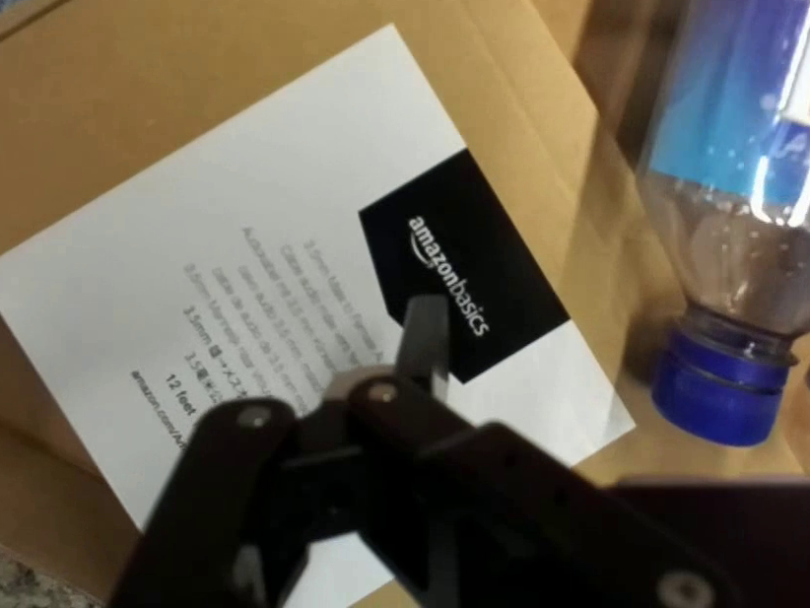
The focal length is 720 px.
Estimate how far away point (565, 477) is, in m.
0.089
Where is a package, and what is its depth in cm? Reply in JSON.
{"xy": [302, 174], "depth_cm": 20.1}
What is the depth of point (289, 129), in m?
0.200
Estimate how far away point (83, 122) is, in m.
0.197
